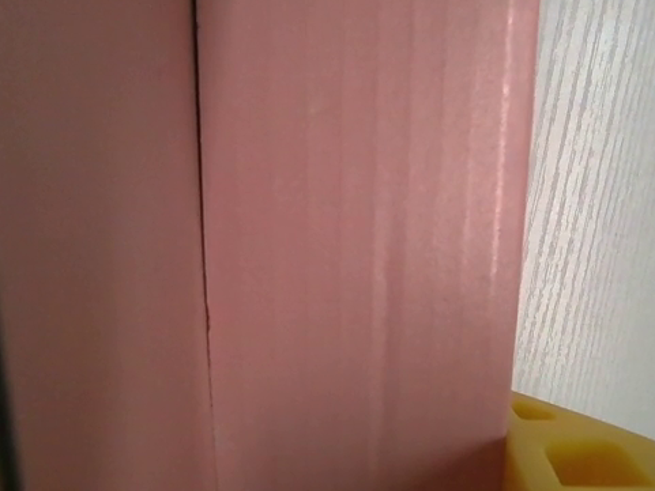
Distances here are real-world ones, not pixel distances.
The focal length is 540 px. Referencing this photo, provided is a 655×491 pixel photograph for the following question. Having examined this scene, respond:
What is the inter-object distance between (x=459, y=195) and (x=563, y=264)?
121 mm

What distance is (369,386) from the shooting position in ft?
0.22

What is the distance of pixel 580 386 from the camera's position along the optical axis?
17.3 cm

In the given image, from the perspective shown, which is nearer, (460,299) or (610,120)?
(460,299)

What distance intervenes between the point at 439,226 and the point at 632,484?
0.04 metres

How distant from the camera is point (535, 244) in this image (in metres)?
0.17

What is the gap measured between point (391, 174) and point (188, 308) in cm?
2.8

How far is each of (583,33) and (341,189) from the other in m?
0.13

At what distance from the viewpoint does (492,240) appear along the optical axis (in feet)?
0.21

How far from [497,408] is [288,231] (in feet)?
0.11

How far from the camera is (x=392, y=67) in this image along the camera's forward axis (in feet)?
0.19

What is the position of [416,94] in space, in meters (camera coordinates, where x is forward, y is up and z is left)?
(0.060, 0.017, -0.010)

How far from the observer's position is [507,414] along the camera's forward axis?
6.8 cm

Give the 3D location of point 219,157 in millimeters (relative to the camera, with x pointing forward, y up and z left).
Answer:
(61, 10, 12)

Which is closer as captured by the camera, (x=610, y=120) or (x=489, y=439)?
(x=489, y=439)

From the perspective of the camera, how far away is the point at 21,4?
45 mm

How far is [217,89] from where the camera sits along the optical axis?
0.193 ft

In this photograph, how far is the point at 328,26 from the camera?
0.189ft

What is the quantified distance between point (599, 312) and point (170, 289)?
6.03 inches

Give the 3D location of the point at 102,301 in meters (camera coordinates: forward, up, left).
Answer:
(0.054, -0.005, 0.022)
